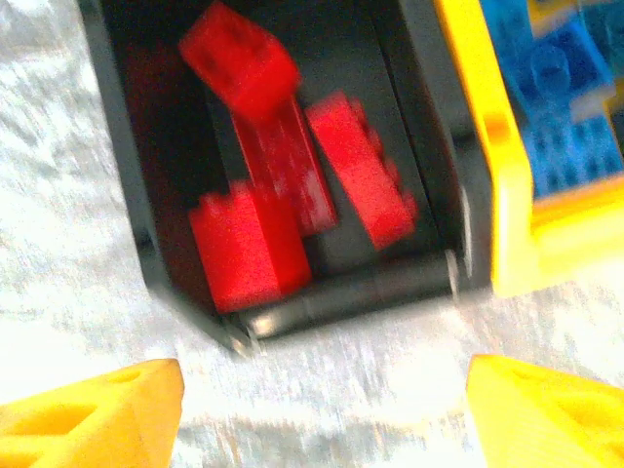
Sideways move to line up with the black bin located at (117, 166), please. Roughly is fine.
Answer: The arm's lateral step to align the jaws with the black bin located at (117, 166) is 7 centimetres left.
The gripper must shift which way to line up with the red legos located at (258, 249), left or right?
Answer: Aligning the TCP with the red legos located at (258, 249) requires a shift to the left.
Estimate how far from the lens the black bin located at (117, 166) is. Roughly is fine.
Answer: The image puts the black bin located at (117, 166) at a depth of 14 centimetres.
